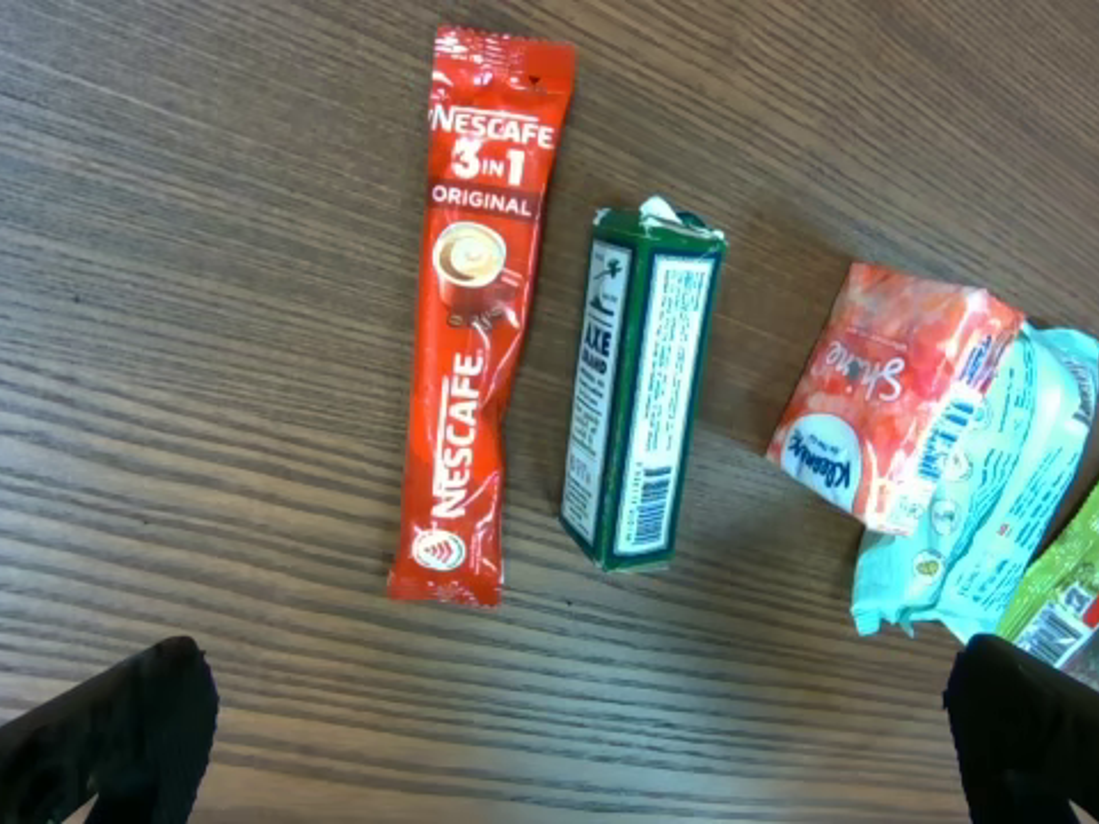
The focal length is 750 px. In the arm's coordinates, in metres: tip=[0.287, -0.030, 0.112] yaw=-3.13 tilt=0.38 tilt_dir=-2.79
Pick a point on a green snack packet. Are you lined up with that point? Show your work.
Green snack packet: at (658, 250)
Where the gripper would land: (429, 406)
Gap right in the image ≈ 0.053 m
Gap up in the image ≈ 0.041 m
Image right, in the arm's axes = (cos(yaw), sin(yaw)) = (cos(-3.13), sin(-3.13)) = (-1.000, -0.012)
Image up, in the arm's axes = (-sin(yaw), cos(yaw)) = (0.012, -1.000)
Move = gap right × image right + gap up × image up = 0.053 × (-1.000, -0.012) + 0.041 × (0.012, -1.000) = (-0.053, -0.042) m
Goal = tip + move = (0.287, -0.030) + (-0.053, -0.042) = (0.234, -0.072) m
Distance to move = √((-0.053)² + (-0.042)²) = 0.068 m
Lined up (within 0.02 m)? 0.068 ≥ 0.02, so no
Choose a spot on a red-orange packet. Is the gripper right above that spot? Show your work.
Red-orange packet: at (500, 76)
Where the gripper would land: (429, 406)
Gap right in the image ≈ 0.021 m
Gap up in the image ≈ 0.081 m
Image right, in the arm's axes = (cos(yaw), sin(yaw)) = (cos(-3.13), sin(-3.13)) = (-1.000, -0.012)
Image up, in the arm's axes = (-sin(yaw), cos(yaw)) = (0.012, -1.000)
Move = gap right × image right + gap up × image up = 0.021 × (-1.000, -0.012) + 0.081 × (0.012, -1.000) = (-0.020, -0.081) m
Goal = tip + move = (0.287, -0.030) + (-0.020, -0.081) = (0.267, -0.111) m
Distance to move = √((-0.020)² + (-0.081)²) = 0.083 m
Lined up (within 0.02 m)? 0.083 ≥ 0.02, so no
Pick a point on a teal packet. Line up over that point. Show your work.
Teal packet: at (937, 573)
Where the gripper would land: (429, 406)
Gap right in the image ≈ 0.170 m
Gap up in the image ≈ -0.074 m
Image right, in the arm's axes = (cos(yaw), sin(yaw)) = (cos(-3.13), sin(-3.13)) = (-1.000, -0.012)
Image up, in the arm's axes = (-sin(yaw), cos(yaw)) = (0.012, -1.000)
Move = gap right × image right + gap up × image up = 0.170 × (-1.000, -0.012) + (-0.074) × (0.012, -1.000) = (-0.171, 0.072) m
Goal = tip + move = (0.287, -0.030) + (-0.171, 0.072) = (0.116, 0.042) m
Distance to move = √((-0.171)² + 0.072²) = 0.186 m
Already lined up (within 0.02 m)? 0.186 ≥ 0.02, so no
